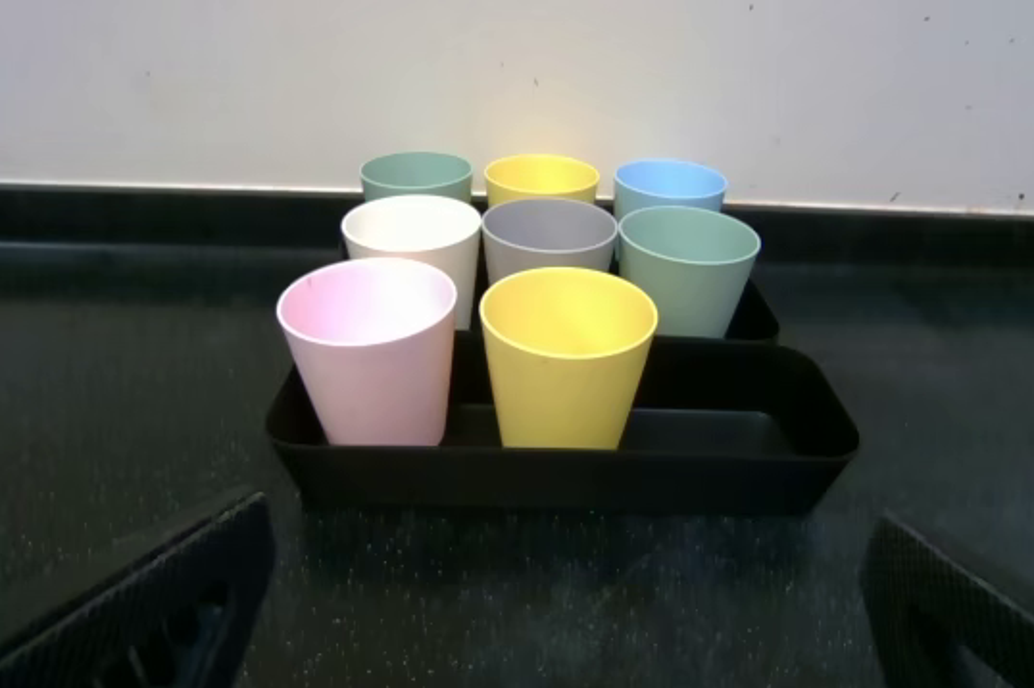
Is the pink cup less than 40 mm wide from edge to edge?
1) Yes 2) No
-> 2
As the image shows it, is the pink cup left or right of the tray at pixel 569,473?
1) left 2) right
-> 1
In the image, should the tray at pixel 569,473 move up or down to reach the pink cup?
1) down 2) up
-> 2
